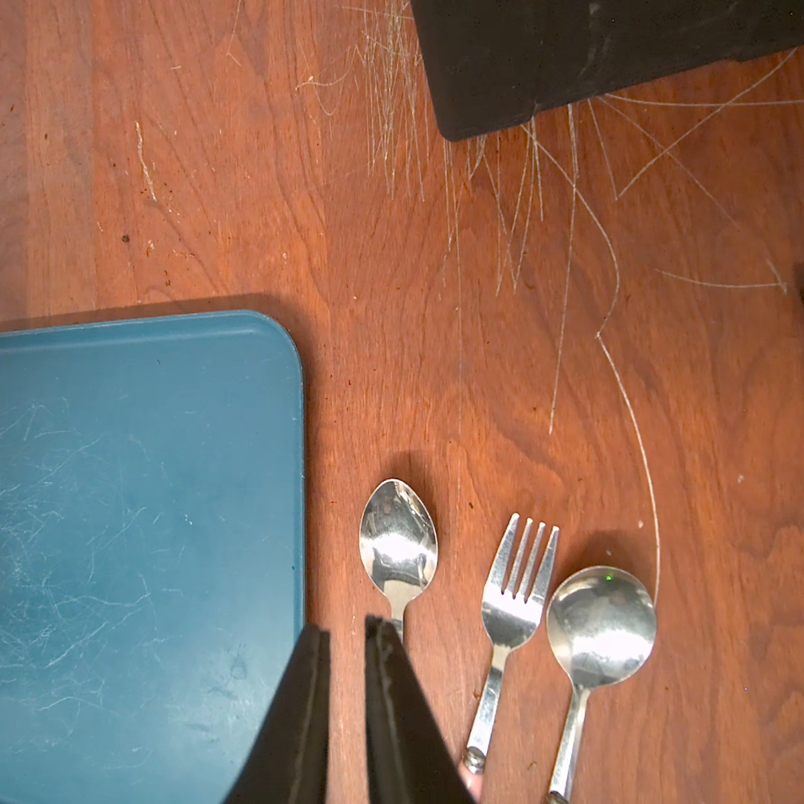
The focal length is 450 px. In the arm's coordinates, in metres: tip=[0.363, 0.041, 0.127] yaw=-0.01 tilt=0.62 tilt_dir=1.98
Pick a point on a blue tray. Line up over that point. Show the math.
Blue tray: at (102, 447)
Where the gripper would land: (424, 549)
Gap right in the picture ~ -0.186 m
Gap up in the picture ~ 0.039 m
Picture right, in the arm's axes = (cos(yaw), sin(yaw)) = (cos(-0.01), sin(-0.01)) = (1.000, -0.010)
Picture up, in the arm's axes = (-sin(yaw), cos(yaw)) = (0.010, 1.000)
Move = gap right * picture right + gap up * picture up = -0.186 * (1.000, -0.010) + 0.039 * (0.010, 1.000) = (-0.186, 0.041) m
Target = tip + move = (0.363, 0.041) + (-0.186, 0.041) = (0.177, 0.082) m
Distance to move = sqrt((-0.186)**2 + 0.041**2) = 0.190 m
Already lined up (within 0.02 m)? 0.190 >= 0.02, so no
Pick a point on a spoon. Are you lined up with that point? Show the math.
Spoon: at (396, 528)
Where the gripper would land: (424, 549)
Gap right in the picture ~ -0.012 m
Gap up in the picture ~ 0.008 m
Picture right, in the arm's axes = (cos(yaw), sin(yaw)) = (cos(-0.01), sin(-0.01)) = (1.000, -0.010)
Picture up, in the arm's axes = (-sin(yaw), cos(yaw)) = (0.010, 1.000)
Move = gap right * picture right + gap up * picture up = -0.012 * (1.000, -0.010) + 0.008 * (0.010, 1.000) = (-0.012, 0.008) m
Target = tip + move = (0.363, 0.041) + (-0.012, 0.008) = (0.351, 0.049) m
Distance to move = sqrt((-0.012)**2 + 0.008**2) = 0.014 m
Lined up (within 0.02 m)? 0.014 < 0.02, so yes
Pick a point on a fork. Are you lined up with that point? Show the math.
Fork: at (513, 604)
Where the gripper would land: (424, 549)
Gap right in the picture ~ 0.035 m
Gap up in the picture ~ -0.020 m
Picture right, in the arm's axes = (cos(yaw), sin(yaw)) = (cos(-0.01), sin(-0.01)) = (1.000, -0.010)
Picture up, in the arm's axes = (-sin(yaw), cos(yaw)) = (0.010, 1.000)
Move = gap right * picture right + gap up * picture up = 0.035 * (1.000, -0.010) + (-0.020) * (0.010, 1.000) = (0.035, -0.020) m
Target = tip + move = (0.363, 0.041) + (0.035, -0.020) = (0.398, 0.021) m
Distance to move = sqrt(0.035**2 + (-0.020)**2) = 0.040 m
Lined up (within 0.02 m)? 0.040 >= 0.02, so no
